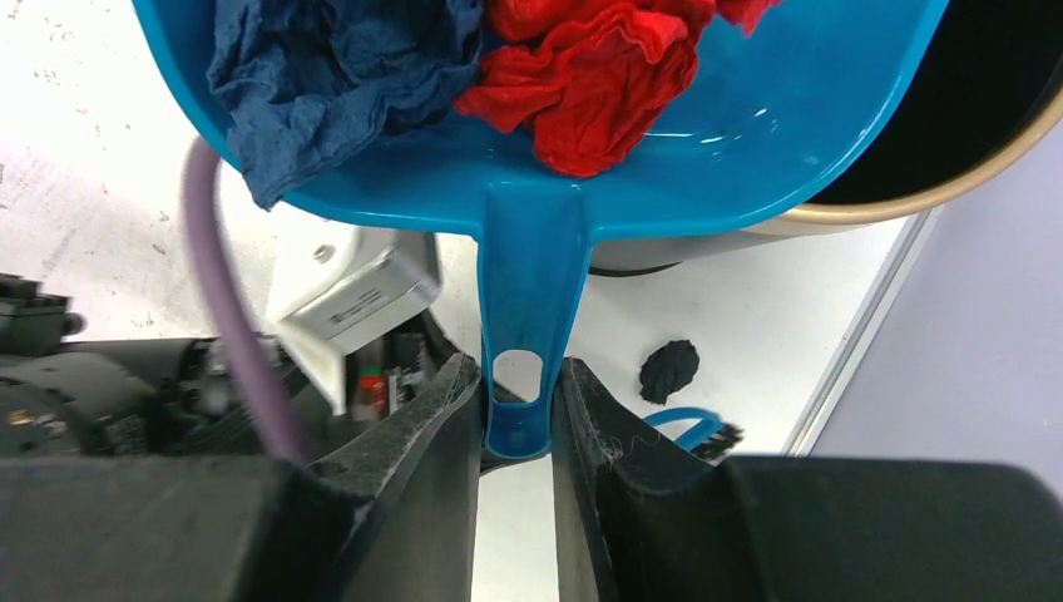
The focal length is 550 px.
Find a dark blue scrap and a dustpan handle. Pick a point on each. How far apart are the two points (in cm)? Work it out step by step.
Dark blue scrap: at (337, 72), depth ≈ 8.7 cm
Dustpan handle: at (533, 260), depth ≈ 10.7 cm
Gap in the image plane ≈ 4.3 cm
Depth gap = 10.7 - 8.7 = 2.0 cm
Straight-line distance = √(gap in the image plane² + depth gap²) = √(4.3² + 2.0²) = 4.7 cm
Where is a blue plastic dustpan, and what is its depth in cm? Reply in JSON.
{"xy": [791, 99], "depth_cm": 10.1}
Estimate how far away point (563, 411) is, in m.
0.11
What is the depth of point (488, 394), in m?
0.13
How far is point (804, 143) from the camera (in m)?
0.10
